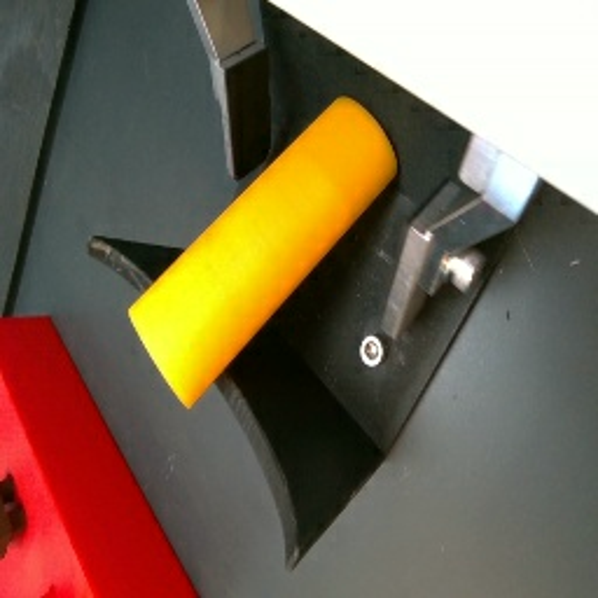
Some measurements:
The image puts the point at (213, 129) at a depth of 21.3 cm.
The distance separating the point at (561, 491) and the point at (213, 129) is roughly 20.6 cm.
As far as I can tell, the point at (101, 223) is 27.4 cm from the camera.
Relative to the camera, the point at (561, 491) sits at a depth of 12.5 cm.
The real-world distance between the point at (237, 169) and the point at (80, 108) is approximately 19.5 cm.
The camera sees the point at (155, 124) at a depth of 24.0 cm.
The scene depth at the point at (244, 122) is 16.2 cm.
As far as I can tell, the point at (80, 108) is 29.0 cm from the camera.
